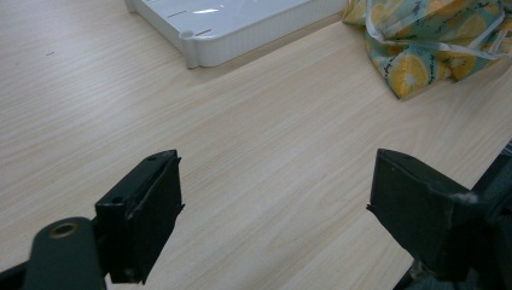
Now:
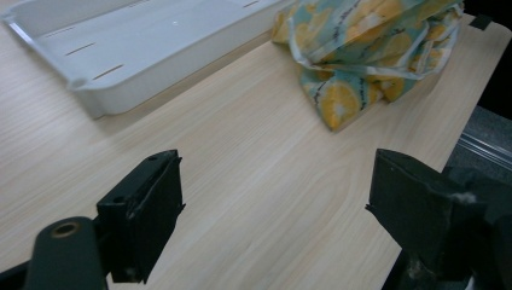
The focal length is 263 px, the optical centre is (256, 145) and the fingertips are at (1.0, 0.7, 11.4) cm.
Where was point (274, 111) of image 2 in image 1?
[346, 78]
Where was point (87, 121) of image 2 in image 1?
[185, 70]
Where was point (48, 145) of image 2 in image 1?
[156, 84]
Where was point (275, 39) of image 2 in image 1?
[347, 19]
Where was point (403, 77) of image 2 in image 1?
[476, 56]
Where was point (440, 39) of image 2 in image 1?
out of view
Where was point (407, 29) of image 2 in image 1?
[486, 9]
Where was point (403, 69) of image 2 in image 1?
[476, 50]
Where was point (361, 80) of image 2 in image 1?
[432, 56]
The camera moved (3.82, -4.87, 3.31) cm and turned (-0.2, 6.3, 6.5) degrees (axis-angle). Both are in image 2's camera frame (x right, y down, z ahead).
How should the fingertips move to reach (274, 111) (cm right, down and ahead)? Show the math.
Same point in image 1: (346, 78)
Lens distortion: small
Without the rotation = (346, 78) rotated by (0.2, -6.3, -6.5) degrees = (307, 71)
Shift in y = 71 − 111 = -40 px
Pixels from centre = 71 − 145 = -74 px
Depth = (focal length × move down − pixels from centre × move ahead) / shift = (263 × (-4.87) − (-74) × 3.31) / (-40) = (-1280.81 − (-244.94)) / (-40) = -1035.87 / (-40) = 25.9 cm
Right of the camera = (x − centre x) × depth / focal length = (274 − 256) × 25.9 / 263 = 1.8 cm
Down from the camera = (y − centre y) × depth / focal length = (111 − 145) × 25.9 / 263 = -3.3 cm
From the fingertips = (right, down, depth) − fingertips = (1.8, -3.3, 25.9) − (1.0, 0.7, 11.4) = (0.8, -4.0, 14.5) cm
Would the fingertips close on that exact spot? no
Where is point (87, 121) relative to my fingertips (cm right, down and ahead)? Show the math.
Same point in image 1: (185, 70)
Lens distortion: small
Without the rotation = (185, 70) rotated by (0.2, -6.3, -6.5) degrees = (144, 77)
Shift in x = 144 − 87 = 57 px
Pixels from centre = 144 − 256 = -112 px
Depth = (focal length × move right − pixels from centre × move ahead) / shift = (263 × 3.82 − (-112) × 3.31) / 57 = (1004.66 − (-370.72)) / 57 = 1375.38 / 57 = 24.1 cm
Right of the camera = (x − centre x) × depth / focal length = (87 − 256) × 24.1 / 263 = -15.5 cm
Down from the camera = (y − centre y) × depth / focal length = (121 − 145) × 24.1 / 263 = -2.2 cm
From the fingertips = (right, down, depth) − fingertips = (-15.5, -2.2, 24.1) − (1.0, 0.7, 11.4) = (-16.5, -2.9, 12.7) cm
Would the fingertips close on that exact spot? no
